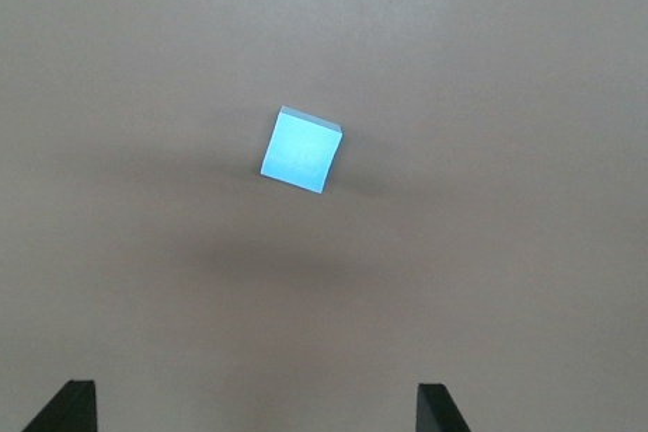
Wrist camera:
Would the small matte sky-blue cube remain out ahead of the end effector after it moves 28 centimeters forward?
Yes

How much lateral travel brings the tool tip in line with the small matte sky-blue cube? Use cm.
1.9 centimeters right

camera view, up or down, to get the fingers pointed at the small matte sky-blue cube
Up

